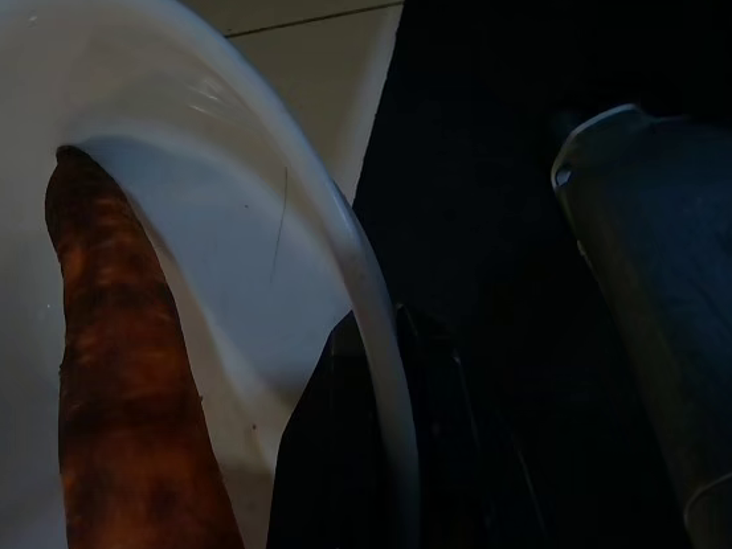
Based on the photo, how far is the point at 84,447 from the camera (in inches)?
3.86

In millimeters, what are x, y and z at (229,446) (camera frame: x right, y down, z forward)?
(-36, 46, 143)

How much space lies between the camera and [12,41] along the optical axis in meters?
0.107

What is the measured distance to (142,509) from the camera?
0.099m

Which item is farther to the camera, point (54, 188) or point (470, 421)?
point (54, 188)

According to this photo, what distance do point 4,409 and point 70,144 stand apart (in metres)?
0.087

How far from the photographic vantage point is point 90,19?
0.309ft

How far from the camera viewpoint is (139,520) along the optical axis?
0.098 metres

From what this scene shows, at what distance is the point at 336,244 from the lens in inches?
2.83

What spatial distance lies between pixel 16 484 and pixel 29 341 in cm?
4.3

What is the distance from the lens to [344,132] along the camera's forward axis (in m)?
0.630

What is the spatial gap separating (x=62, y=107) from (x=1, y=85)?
0.043ft

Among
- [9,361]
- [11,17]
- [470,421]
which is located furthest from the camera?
[9,361]

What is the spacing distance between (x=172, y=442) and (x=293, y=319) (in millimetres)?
37

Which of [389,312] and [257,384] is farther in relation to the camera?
[257,384]

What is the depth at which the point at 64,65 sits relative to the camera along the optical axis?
0.113 meters

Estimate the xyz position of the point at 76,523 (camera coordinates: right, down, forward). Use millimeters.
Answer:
(-52, 45, 96)

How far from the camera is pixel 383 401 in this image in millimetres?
72

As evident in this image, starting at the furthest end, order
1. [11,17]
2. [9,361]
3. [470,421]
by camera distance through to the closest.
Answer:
1. [9,361]
2. [11,17]
3. [470,421]

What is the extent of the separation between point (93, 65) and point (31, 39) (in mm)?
12

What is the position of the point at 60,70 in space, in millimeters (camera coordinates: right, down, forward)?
(-67, -45, 115)
